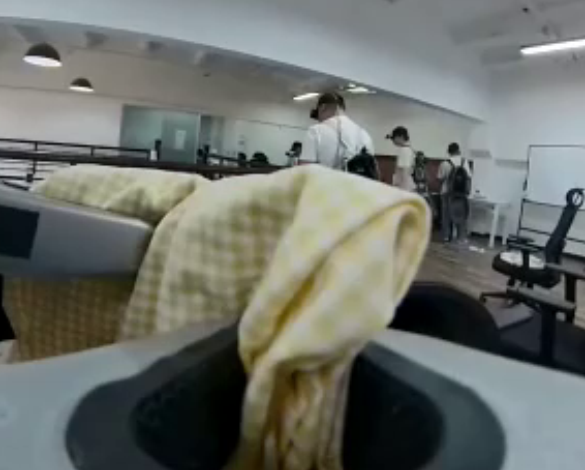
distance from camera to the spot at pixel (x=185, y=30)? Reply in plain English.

Measured from the camera, the spot at pixel (x=185, y=30) is 2.655 m away.

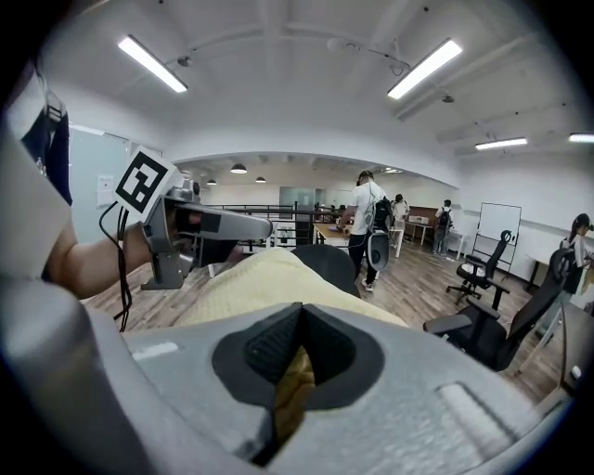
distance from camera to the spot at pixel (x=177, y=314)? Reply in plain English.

Measured from the camera, the spot at pixel (x=177, y=314) is 1.333 m away.

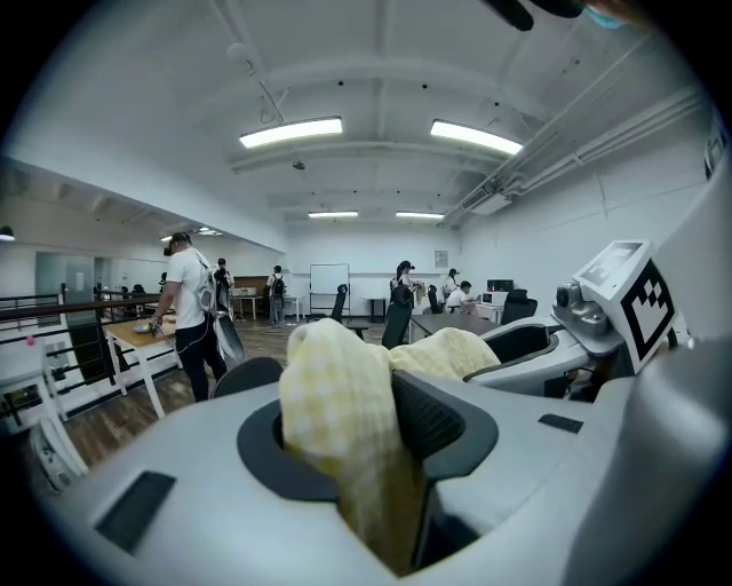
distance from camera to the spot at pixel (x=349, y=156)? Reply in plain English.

Measured from the camera, the spot at pixel (x=349, y=156) is 2.778 m away.

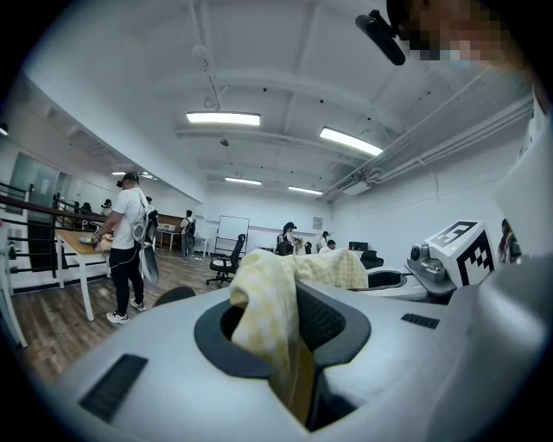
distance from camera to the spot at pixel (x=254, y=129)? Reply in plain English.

Measured from the camera, the spot at pixel (x=254, y=129) is 3.036 m away.

